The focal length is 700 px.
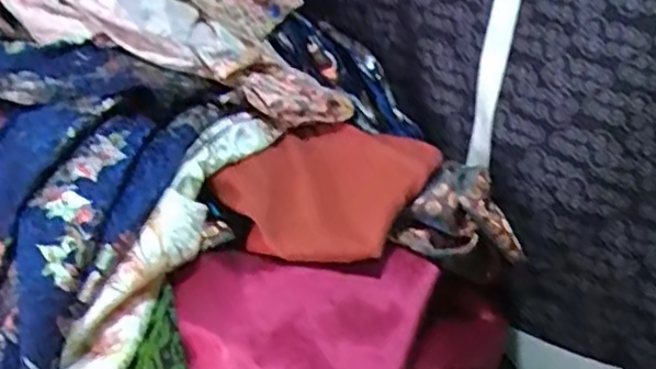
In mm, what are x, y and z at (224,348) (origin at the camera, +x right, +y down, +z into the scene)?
(-85, 134, 573)

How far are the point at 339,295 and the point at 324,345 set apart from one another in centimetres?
5.8

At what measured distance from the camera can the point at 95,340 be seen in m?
0.55

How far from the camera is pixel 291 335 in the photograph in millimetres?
597

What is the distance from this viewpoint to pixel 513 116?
0.84 m

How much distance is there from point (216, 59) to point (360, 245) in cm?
23.8

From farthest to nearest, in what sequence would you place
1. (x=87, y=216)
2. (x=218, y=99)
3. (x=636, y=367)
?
(x=636, y=367) > (x=218, y=99) > (x=87, y=216)

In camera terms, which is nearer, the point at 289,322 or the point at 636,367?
the point at 289,322

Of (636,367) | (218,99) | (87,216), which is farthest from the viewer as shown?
(636,367)

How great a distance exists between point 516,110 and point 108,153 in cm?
47.2

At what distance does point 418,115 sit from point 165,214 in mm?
469

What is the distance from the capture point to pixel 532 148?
32.50 inches

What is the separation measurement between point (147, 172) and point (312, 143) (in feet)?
0.71

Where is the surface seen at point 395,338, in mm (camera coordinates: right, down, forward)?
(61, 139, 635)

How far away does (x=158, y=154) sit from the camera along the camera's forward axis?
642mm

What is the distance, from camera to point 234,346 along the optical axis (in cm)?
57.7

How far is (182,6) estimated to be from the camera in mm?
889

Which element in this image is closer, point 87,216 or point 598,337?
point 87,216

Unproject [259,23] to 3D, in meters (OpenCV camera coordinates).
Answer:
(-0.094, -0.220, 0.961)

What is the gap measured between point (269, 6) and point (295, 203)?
0.40m

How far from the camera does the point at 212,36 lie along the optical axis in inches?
30.51

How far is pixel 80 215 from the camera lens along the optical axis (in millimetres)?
566

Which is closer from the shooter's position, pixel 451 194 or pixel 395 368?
pixel 395 368
